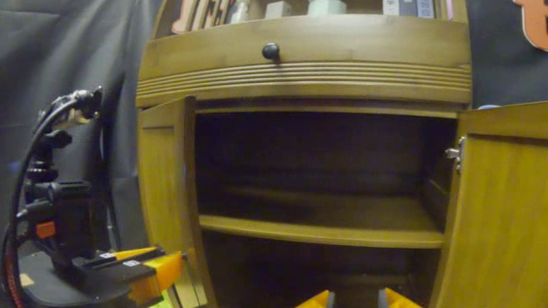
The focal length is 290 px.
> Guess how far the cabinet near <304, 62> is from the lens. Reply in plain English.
11.0 centimetres.
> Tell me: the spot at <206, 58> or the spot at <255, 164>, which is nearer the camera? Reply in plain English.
The spot at <206, 58> is nearer.
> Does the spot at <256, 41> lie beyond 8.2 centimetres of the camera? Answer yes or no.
Yes
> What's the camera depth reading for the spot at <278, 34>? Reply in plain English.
It's 11.4 centimetres away.
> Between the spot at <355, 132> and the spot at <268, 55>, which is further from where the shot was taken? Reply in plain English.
The spot at <355, 132> is deeper.
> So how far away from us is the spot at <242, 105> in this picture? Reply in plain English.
It's roughly 12.2 centimetres from the lens.
